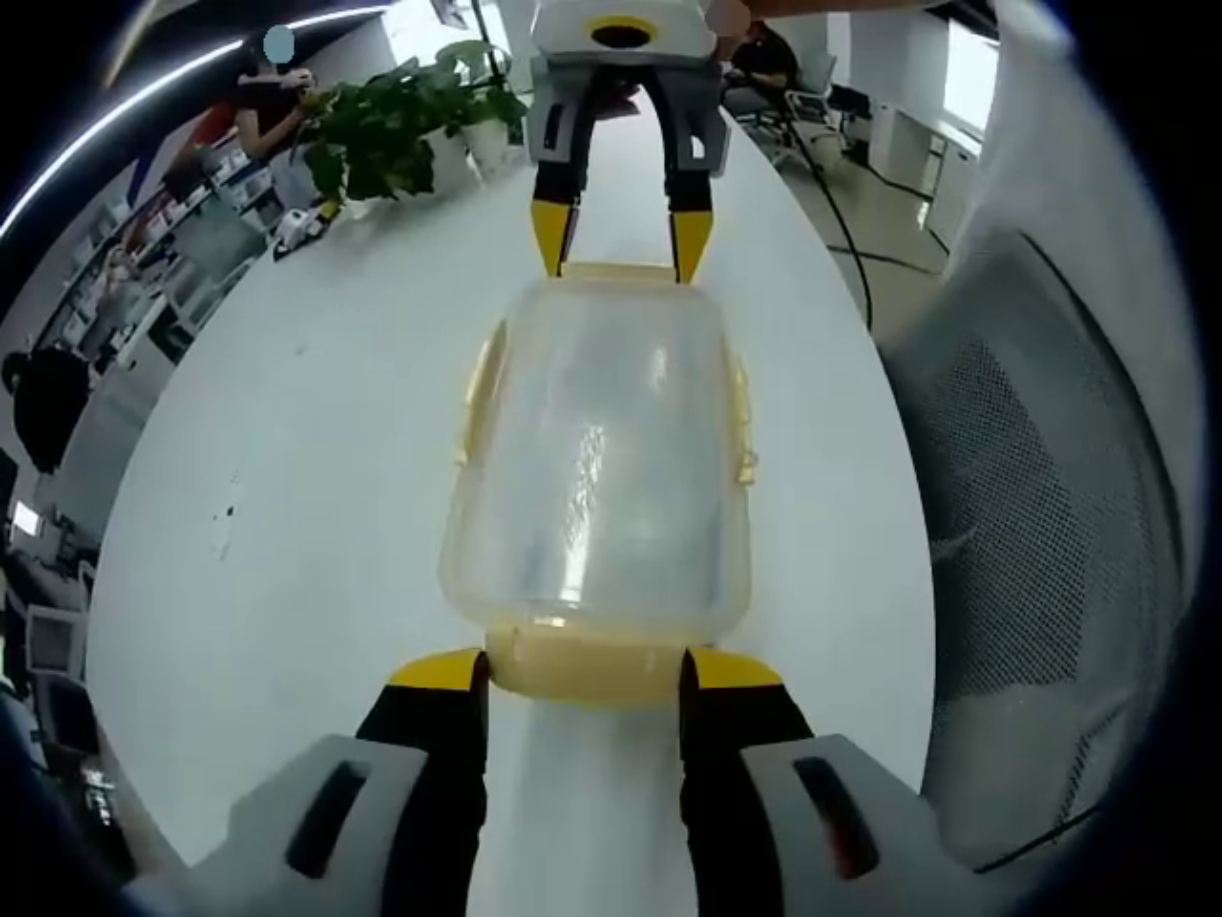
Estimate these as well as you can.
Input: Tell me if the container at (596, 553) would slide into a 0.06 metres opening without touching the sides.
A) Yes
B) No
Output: B) No
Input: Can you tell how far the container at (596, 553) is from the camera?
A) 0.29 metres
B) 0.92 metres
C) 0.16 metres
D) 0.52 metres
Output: C) 0.16 metres
